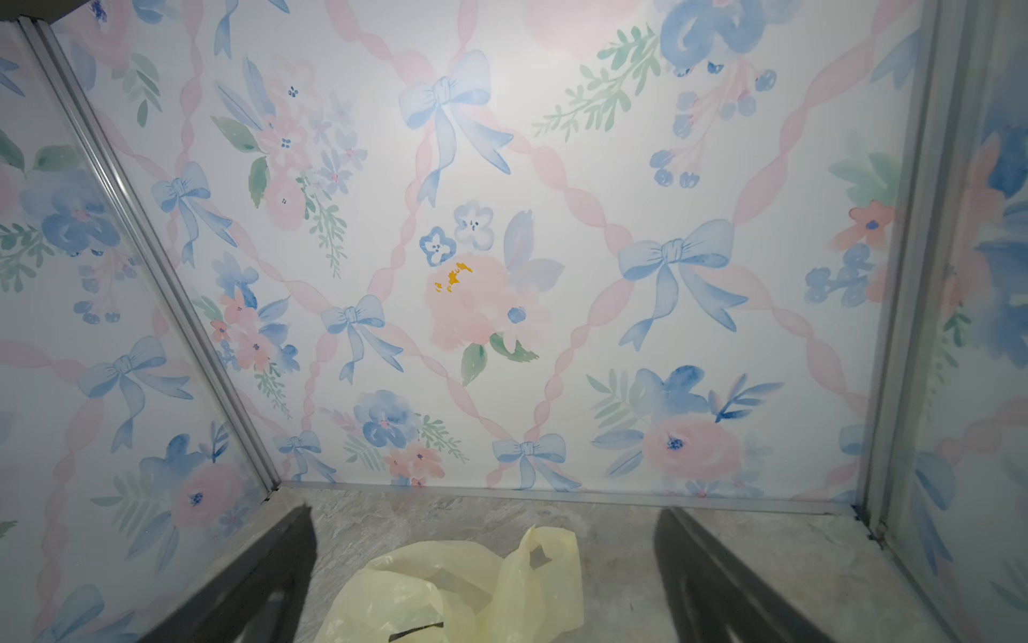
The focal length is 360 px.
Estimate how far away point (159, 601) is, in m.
0.703
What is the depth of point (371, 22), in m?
0.505
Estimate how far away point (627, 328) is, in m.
0.557
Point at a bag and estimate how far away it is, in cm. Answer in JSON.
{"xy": [437, 592], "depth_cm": 31.9}
